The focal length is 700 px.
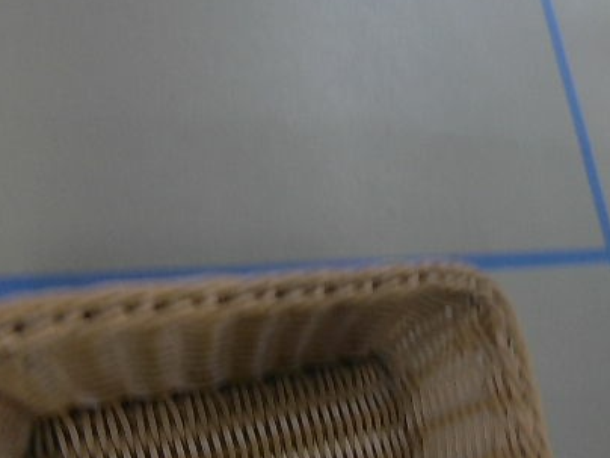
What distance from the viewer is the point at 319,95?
0.456 metres

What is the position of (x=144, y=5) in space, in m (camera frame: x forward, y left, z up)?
(0.432, 0.097, 0.135)

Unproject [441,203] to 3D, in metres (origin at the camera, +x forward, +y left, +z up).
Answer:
(0.460, -0.090, 0.017)

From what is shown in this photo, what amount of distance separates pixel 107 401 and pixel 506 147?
0.330 m

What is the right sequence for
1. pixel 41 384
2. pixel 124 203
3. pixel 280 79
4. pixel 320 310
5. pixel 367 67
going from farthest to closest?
pixel 367 67 → pixel 280 79 → pixel 124 203 → pixel 320 310 → pixel 41 384

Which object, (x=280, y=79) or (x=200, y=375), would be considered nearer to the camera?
(x=200, y=375)

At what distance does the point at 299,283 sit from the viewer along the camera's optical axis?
1.003 ft

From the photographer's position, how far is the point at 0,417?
0.286 metres

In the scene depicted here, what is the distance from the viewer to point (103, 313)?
0.271m

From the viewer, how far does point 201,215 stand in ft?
1.282

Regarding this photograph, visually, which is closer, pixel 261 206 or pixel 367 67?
pixel 261 206

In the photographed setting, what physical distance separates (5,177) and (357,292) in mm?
186

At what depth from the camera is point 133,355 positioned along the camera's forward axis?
0.297 m

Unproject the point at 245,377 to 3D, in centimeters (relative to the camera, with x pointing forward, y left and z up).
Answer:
(34.7, 2.9, -7.3)

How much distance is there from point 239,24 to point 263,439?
261 mm

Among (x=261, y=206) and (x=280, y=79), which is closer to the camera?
(x=261, y=206)

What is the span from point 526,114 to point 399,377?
0.838 ft

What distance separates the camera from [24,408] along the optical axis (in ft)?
0.986

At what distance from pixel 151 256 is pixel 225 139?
0.087 m

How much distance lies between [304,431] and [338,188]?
15.5 centimetres

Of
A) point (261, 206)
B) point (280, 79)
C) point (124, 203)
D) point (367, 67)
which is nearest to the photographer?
point (124, 203)

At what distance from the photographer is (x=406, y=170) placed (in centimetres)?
46.0

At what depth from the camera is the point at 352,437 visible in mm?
353
